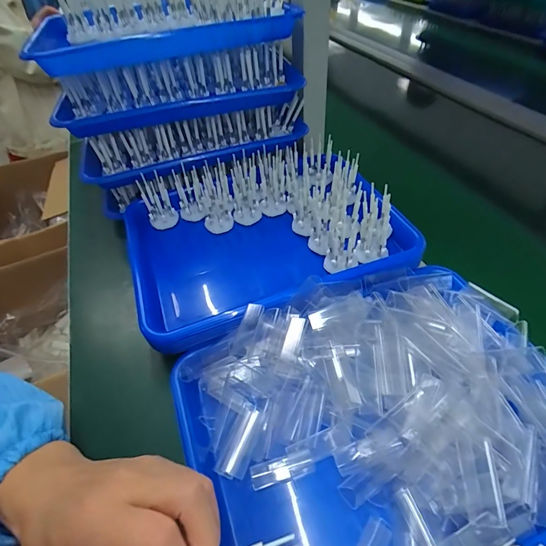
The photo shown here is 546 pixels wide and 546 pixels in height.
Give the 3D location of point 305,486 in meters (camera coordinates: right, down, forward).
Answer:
(0.027, 0.177, 0.283)

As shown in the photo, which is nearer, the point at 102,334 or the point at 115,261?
the point at 115,261

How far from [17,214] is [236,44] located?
1.058 m

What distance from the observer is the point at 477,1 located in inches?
43.41

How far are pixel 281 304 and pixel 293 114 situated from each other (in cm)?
31.4

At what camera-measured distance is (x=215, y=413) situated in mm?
320

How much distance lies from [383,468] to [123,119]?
465mm

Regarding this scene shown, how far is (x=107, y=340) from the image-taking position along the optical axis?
1.967ft

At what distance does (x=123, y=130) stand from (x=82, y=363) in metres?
0.408

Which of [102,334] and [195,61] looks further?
[102,334]

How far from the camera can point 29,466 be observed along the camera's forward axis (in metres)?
0.236

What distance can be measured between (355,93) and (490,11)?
2.407ft

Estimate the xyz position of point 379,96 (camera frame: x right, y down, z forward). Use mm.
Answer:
(562, -932, 1802)

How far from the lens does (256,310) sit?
343 millimetres

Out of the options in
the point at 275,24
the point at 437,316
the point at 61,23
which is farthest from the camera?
the point at 61,23

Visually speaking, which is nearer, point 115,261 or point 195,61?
point 195,61

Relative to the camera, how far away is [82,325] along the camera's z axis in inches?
23.10

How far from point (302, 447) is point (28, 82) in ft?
4.484

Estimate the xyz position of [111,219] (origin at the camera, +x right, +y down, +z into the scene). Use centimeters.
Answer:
(-23.6, -7.9, 50.0)

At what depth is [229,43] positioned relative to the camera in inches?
16.77

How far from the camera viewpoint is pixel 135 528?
0.179 m

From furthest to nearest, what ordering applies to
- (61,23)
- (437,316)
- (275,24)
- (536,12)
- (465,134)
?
1. (465,134)
2. (536,12)
3. (61,23)
4. (275,24)
5. (437,316)

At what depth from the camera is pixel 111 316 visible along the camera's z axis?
0.584 m
